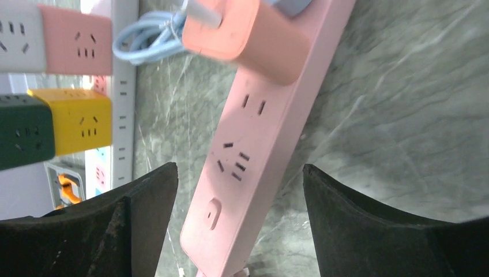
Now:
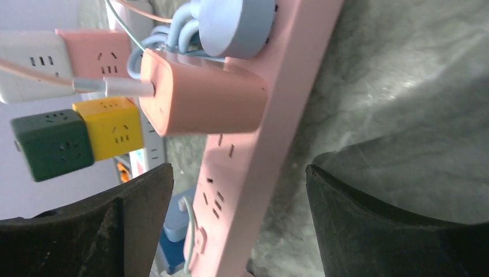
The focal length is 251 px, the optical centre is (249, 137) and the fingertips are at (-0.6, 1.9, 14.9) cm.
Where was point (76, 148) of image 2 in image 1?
[36, 136]
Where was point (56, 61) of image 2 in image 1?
[28, 31]
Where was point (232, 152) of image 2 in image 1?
[262, 108]
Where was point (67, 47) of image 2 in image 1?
[43, 18]
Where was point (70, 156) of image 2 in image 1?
[26, 145]
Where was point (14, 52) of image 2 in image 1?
out of view
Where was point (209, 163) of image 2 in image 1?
[228, 127]
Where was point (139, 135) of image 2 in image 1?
[108, 131]
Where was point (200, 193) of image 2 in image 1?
[212, 162]
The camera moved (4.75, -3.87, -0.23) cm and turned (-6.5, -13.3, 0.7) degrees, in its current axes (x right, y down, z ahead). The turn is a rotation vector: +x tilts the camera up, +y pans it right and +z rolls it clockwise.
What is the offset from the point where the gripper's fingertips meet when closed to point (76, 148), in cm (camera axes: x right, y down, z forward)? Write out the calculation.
In image 1: (36, 136)
Lens distortion: small
With the camera's turn undone = (36, 136) rotated by (6.5, 13.3, -0.7) degrees = (120, 111)
Parallax in x = 120 − 76 = 44 px
Pixels from centre = 120 − 249 = -129 px
Depth = (focal length × move right − pixels from centre × move ahead) ÷ parallax = (251 × 4.75 − (-129) × (-0.23)) ÷ 44 = (1192.25 − 29.67) ÷ 44 = 1162.58 ÷ 44 = 26.4 cm
Right of the camera ≈ -18.4 cm
Down from the camera ≈ 1.2 cm
From the fingertips = (right, down, depth) − fingertips = (-18.4, 1.2, 26.4) − (-0.6, 1.9, 14.9) = (-17.8, -0.7, 11.5) cm
Would the fingertips close on that exact spot? no
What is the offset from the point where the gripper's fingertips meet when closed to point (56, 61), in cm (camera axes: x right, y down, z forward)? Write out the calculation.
In image 1: (28, 31)
Lens distortion: small
With the camera's turn undone = (28, 31) rotated by (6.5, 13.3, -0.7) degrees = (106, 18)
Parallax in x = 106 − 56 = 50 px
Pixels from centre = 106 − 249 = -143 px
Depth = (focal length × move right − pixels from centre × move ahead) ÷ parallax = (251 × 4.75 − (-143) × (-0.23)) ÷ 50 = (1192.25 − 32.89) ÷ 50 = 1159.36 ÷ 50 = 23.2 cm
Right of the camera ≈ -18.1 cm
Down from the camera ≈ -7.1 cm
From the fingertips = (right, down, depth) − fingertips = (-18.1, -7.1, 23.2) − (-0.6, 1.9, 14.9) = (-17.5, -9.0, 8.3) cm
Would the fingertips close on that exact spot? no
